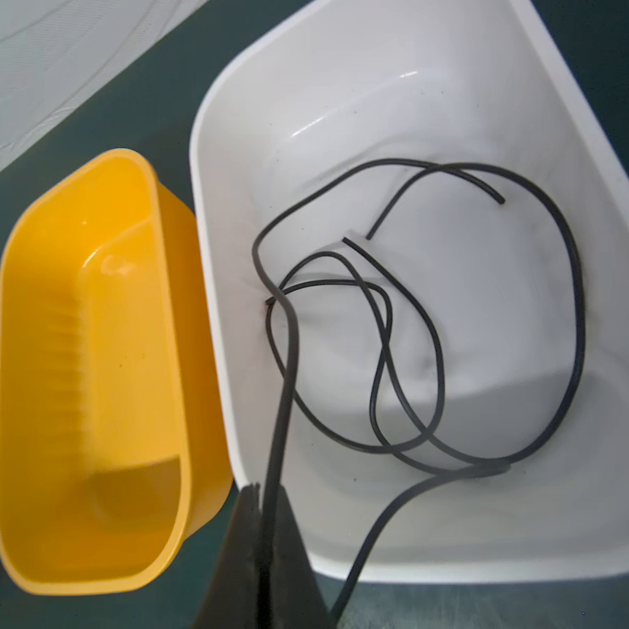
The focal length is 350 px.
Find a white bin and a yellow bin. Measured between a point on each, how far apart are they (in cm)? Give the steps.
White bin: pixel (429, 79), depth ~ 20.8 cm
Yellow bin: pixel (111, 455), depth ~ 27.3 cm
Offset across the image ~ 31.8 cm
Depth offset = 27.3 - 20.8 = 6.5 cm
Straight-line distance = sqrt(offset across the image**2 + depth offset**2) = sqrt(31.8**2 + 6.5**2) = 32.5 cm
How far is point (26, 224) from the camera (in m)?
0.28
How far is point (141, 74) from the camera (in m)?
0.35
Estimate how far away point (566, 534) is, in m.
0.11
